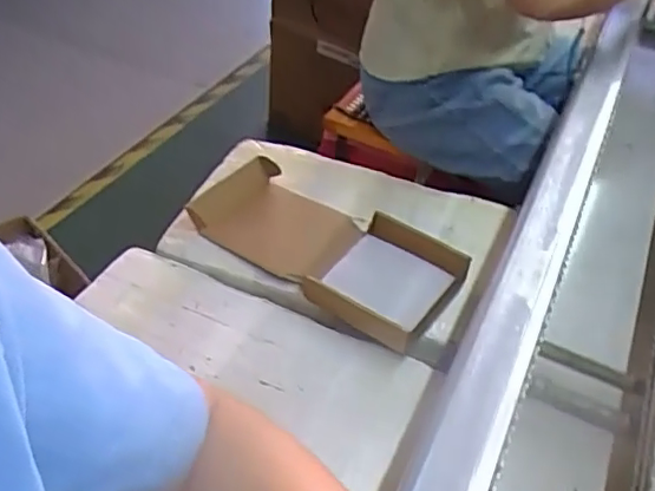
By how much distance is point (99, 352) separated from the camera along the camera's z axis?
1.020 ft

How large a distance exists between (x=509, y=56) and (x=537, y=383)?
0.743 metres

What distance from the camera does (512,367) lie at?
46.5 cm

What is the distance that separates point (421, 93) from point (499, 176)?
0.625 ft

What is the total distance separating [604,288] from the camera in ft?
2.355

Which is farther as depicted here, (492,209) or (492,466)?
(492,209)

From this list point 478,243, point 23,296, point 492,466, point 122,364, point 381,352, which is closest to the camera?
point 23,296

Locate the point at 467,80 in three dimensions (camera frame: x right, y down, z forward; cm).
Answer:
(22.6, -26.5, 106.5)

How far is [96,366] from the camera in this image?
1.006ft

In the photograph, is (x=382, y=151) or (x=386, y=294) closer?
(x=386, y=294)

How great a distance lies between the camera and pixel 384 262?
0.888m

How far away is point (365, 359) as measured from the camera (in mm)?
771

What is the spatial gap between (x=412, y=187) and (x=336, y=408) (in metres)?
0.430

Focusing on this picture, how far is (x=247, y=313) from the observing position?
807 millimetres

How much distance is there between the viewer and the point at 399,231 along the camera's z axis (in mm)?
887

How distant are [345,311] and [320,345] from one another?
5.1 centimetres

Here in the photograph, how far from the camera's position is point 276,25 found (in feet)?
6.946

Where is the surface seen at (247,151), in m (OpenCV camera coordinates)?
(-0.127, -0.149, 1.050)

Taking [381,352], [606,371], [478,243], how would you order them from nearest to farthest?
1. [606,371]
2. [381,352]
3. [478,243]

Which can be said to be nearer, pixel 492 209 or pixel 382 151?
pixel 492 209

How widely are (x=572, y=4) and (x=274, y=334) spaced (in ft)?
2.027

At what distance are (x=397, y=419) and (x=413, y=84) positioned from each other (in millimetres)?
629

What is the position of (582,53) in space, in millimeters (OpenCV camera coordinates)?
(442, -332, 1149)
